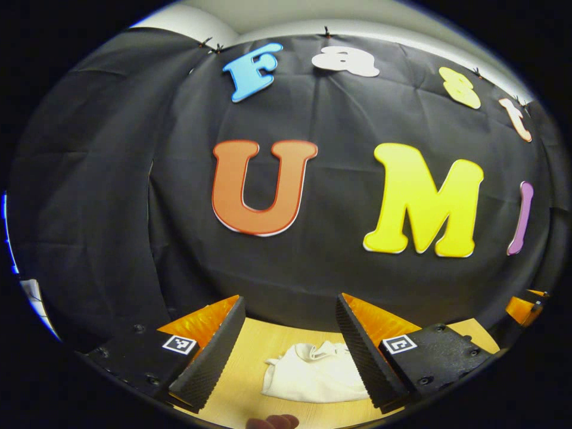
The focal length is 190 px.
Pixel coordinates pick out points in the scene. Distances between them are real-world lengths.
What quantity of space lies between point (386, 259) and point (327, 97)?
50.3cm

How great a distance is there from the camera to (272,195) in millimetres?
461

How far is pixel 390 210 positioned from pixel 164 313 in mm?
869

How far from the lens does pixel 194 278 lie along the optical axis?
51.9 cm

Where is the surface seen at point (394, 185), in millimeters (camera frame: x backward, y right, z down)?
(-372, 240, -75)

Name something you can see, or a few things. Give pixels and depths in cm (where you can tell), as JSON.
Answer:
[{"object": "wooden table", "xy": [249, 358], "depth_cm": 33.5}, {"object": "white garment", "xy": [313, 373]}, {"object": "black cloth wall", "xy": [332, 273], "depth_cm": 41.7}]

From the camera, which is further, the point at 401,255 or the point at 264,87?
the point at 264,87

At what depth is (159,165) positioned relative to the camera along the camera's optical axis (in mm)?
493

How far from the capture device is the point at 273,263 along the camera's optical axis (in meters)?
0.455

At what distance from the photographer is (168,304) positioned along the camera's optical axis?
0.557 metres

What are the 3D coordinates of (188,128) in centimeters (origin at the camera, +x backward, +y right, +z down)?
(-49.4, -31.4, -31.2)

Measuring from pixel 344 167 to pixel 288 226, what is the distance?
0.204 meters

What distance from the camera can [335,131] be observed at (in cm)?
42.1

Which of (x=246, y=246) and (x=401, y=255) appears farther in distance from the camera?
(x=246, y=246)

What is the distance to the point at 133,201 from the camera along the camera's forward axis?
1.587ft

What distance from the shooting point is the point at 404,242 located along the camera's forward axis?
1.207ft

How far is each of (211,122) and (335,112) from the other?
374 mm
